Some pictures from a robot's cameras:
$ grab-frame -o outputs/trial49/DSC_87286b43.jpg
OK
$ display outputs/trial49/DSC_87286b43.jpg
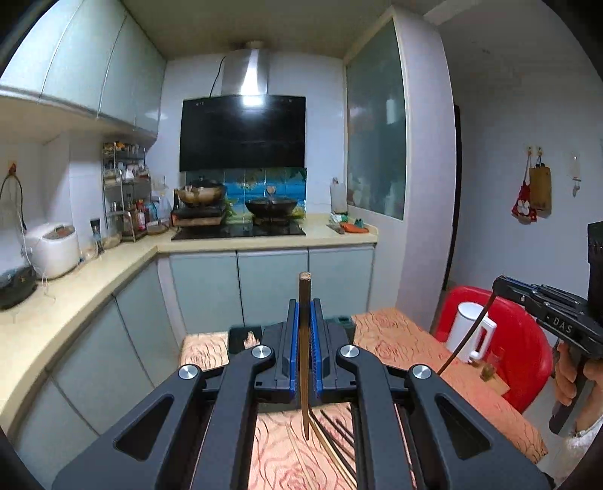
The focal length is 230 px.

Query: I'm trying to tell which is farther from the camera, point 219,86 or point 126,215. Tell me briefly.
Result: The more distant is point 219,86.
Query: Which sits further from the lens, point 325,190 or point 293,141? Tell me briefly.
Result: Point 325,190 is more distant.
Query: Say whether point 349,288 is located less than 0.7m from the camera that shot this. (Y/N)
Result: N
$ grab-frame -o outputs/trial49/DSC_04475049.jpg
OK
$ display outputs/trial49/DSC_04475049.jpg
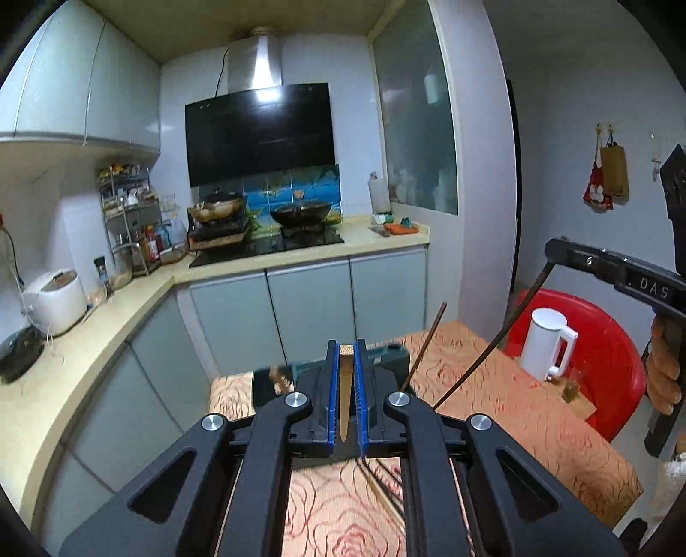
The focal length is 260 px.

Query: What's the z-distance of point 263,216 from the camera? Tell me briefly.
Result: The camera is 1.52m from point 263,216.
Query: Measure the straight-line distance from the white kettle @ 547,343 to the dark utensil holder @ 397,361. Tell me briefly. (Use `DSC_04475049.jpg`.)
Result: About 0.64m.
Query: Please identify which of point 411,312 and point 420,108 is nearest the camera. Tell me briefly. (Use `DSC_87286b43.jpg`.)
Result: Looks like point 420,108.
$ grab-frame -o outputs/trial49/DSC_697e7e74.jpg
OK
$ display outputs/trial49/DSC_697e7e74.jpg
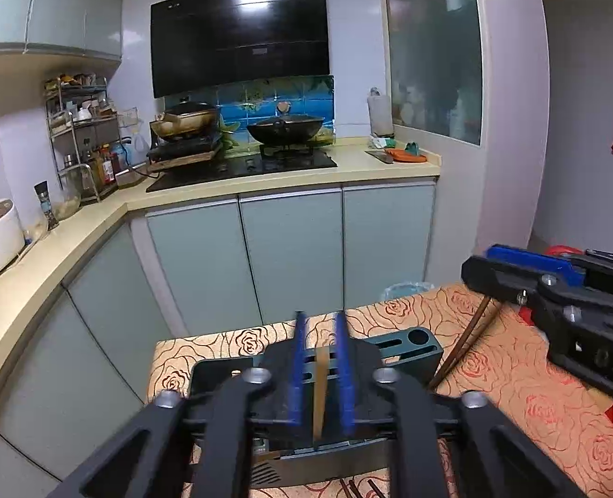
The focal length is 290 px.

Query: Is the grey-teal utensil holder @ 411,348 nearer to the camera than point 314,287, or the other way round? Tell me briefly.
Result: The grey-teal utensil holder @ 411,348.
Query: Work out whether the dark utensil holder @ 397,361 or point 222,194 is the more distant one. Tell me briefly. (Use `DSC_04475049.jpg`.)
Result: Point 222,194, I'd say.
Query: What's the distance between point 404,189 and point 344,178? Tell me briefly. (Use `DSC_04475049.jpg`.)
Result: About 0.39m.
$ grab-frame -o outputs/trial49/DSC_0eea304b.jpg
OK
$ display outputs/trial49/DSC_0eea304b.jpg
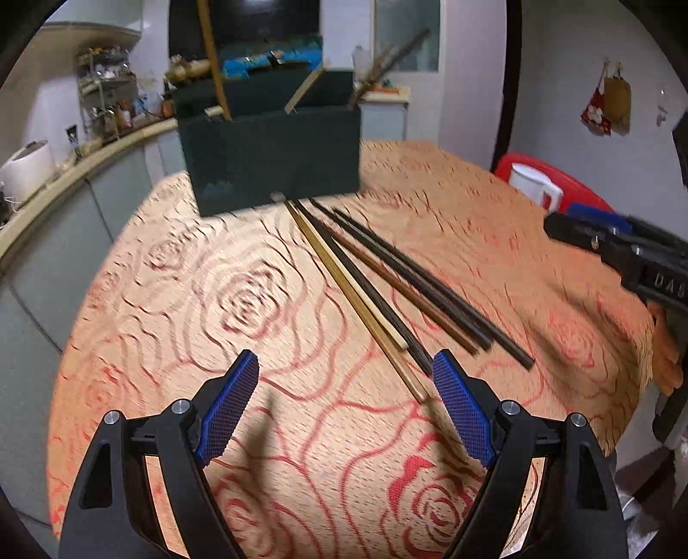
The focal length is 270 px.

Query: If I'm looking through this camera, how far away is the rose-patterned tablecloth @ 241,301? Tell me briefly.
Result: Estimated at 0.19m.
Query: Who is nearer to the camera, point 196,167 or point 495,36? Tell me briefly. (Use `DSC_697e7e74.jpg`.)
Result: The closer one is point 495,36.
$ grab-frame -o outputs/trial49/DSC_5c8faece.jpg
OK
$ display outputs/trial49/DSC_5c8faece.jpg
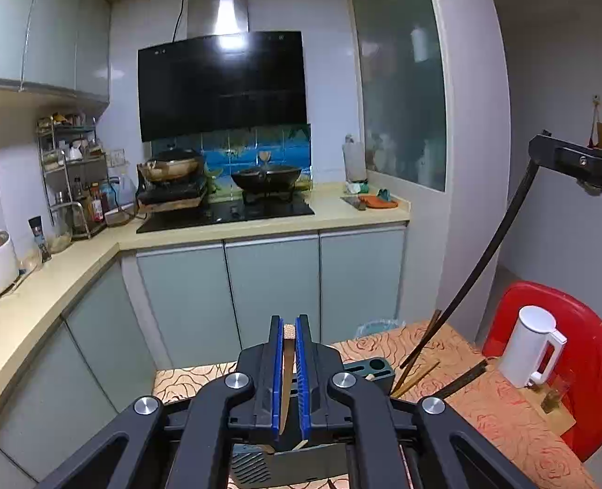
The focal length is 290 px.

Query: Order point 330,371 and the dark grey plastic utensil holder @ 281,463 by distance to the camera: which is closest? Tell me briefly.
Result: The closer one is point 330,371.
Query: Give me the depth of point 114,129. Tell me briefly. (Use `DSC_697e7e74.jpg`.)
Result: 1.15m or so.
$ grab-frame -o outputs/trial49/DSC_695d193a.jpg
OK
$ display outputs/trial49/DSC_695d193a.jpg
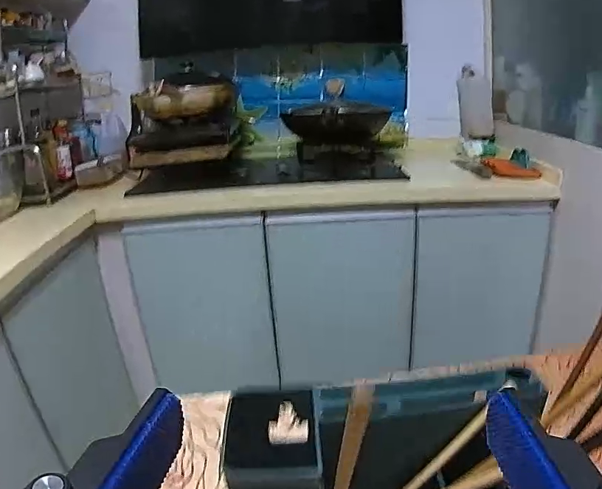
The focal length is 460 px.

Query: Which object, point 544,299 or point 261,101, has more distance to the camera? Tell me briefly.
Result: That would be point 261,101.
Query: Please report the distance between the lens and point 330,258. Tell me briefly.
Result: Maybe 1.11m.
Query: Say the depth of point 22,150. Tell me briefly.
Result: I'd estimate 1.10m.
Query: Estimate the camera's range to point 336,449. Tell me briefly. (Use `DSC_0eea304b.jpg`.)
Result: 0.12m, roughly.
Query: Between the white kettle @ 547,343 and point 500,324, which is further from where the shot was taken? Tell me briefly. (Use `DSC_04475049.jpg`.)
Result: Point 500,324 is deeper.
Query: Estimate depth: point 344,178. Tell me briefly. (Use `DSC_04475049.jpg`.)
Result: About 1.55m from the camera.
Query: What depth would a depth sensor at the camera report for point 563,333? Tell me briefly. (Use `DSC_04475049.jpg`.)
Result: Its depth is about 0.58m.
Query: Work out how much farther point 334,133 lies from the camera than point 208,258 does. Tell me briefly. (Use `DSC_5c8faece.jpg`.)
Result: I'd say 0.46m.
